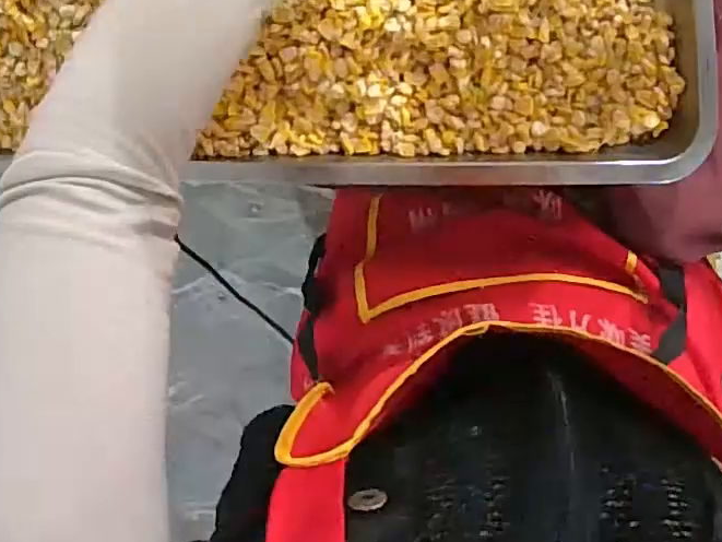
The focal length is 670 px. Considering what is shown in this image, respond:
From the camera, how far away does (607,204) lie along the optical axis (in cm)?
43.8

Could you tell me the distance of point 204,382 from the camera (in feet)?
3.958

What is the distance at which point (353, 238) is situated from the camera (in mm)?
517

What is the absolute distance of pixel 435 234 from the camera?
1.580 ft

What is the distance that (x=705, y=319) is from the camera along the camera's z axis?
43.0 cm

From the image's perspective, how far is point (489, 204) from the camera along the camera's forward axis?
47.3 cm
